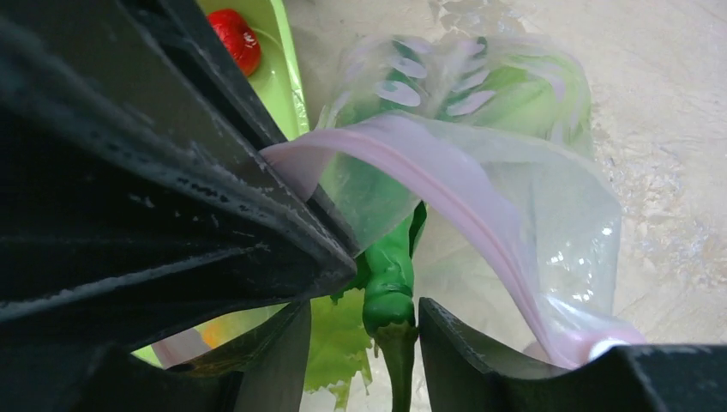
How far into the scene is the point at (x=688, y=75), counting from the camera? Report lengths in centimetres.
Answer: 34.6 cm
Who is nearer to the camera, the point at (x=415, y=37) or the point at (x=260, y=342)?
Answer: The point at (x=260, y=342)
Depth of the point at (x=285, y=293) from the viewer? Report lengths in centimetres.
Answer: 8.2 cm
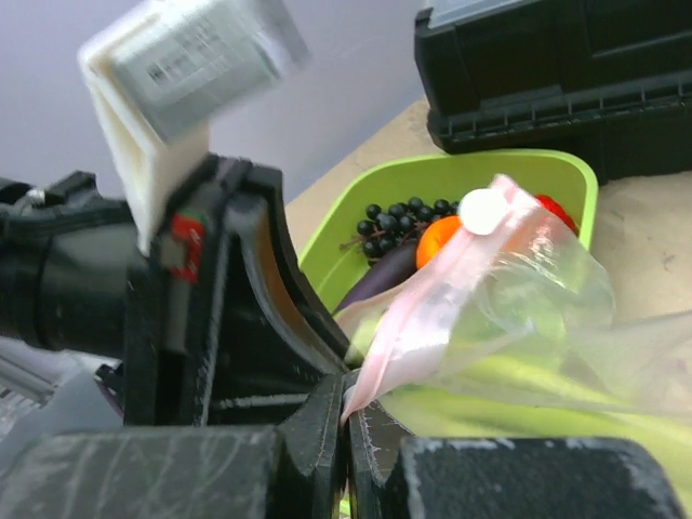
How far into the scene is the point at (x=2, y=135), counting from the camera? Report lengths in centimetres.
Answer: 57.1 cm
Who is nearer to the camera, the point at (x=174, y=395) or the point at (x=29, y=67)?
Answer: The point at (x=174, y=395)
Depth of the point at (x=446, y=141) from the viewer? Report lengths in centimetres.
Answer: 48.2 cm
